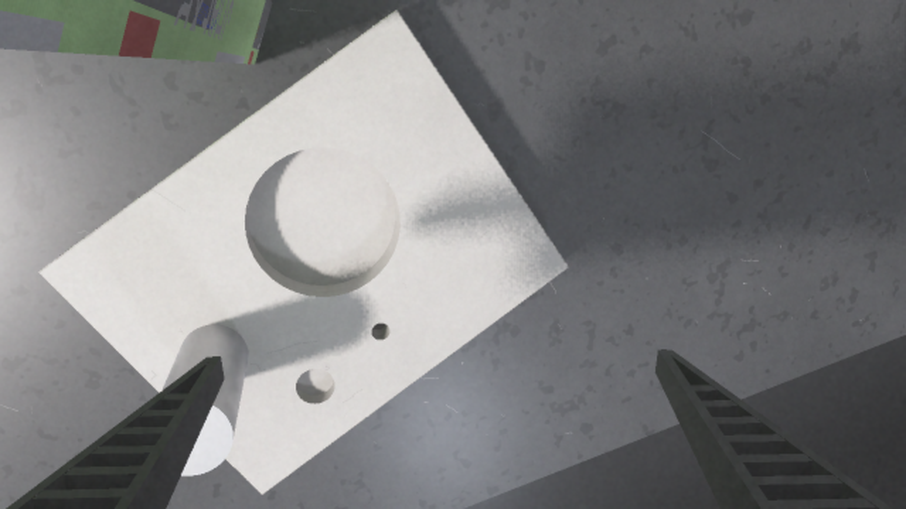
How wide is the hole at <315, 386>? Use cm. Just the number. 1.4
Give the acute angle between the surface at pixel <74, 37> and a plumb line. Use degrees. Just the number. 0
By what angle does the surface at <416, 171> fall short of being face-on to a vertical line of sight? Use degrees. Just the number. 0
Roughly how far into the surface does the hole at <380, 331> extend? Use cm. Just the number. 1.1
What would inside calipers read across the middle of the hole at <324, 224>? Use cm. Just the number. 5.3
